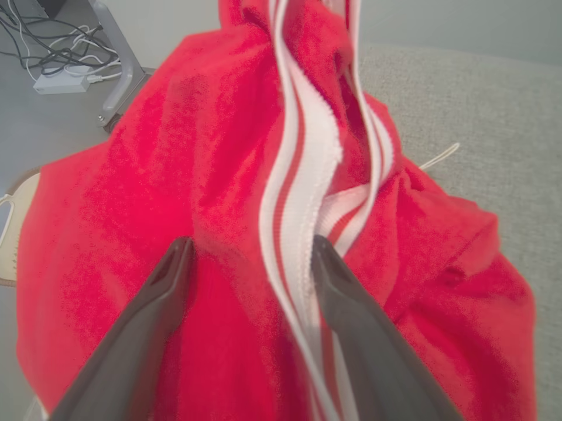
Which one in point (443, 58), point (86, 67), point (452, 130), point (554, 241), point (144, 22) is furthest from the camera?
point (86, 67)

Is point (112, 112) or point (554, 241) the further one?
point (112, 112)

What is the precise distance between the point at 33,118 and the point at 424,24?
1.063 meters

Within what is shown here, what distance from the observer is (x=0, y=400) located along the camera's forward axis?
41.9 centimetres

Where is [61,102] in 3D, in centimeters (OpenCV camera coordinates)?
(-68.6, -34.2, 84.7)

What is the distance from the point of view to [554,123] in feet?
0.578

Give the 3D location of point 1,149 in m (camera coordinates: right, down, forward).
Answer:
(-0.847, -0.187, 0.790)

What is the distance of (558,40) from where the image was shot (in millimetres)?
413

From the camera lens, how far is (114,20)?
2.089 feet

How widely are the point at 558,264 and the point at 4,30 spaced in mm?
1891

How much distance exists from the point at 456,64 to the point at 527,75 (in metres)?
0.044

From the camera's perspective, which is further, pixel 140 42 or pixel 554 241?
pixel 140 42

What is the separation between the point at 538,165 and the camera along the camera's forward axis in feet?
0.533

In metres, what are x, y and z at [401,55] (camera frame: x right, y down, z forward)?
(0.091, -0.117, 0.227)

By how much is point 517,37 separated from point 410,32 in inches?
5.74

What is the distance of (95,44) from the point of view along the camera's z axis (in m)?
0.912

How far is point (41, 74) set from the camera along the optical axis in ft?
2.939

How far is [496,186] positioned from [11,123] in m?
1.225

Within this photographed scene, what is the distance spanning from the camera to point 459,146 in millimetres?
175

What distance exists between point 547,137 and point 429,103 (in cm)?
6.7

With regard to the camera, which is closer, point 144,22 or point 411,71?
point 411,71

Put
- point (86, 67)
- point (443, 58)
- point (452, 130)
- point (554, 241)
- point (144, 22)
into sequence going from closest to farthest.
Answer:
point (554, 241) < point (452, 130) < point (443, 58) < point (144, 22) < point (86, 67)

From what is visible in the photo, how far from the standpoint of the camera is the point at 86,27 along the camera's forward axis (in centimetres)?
98.2
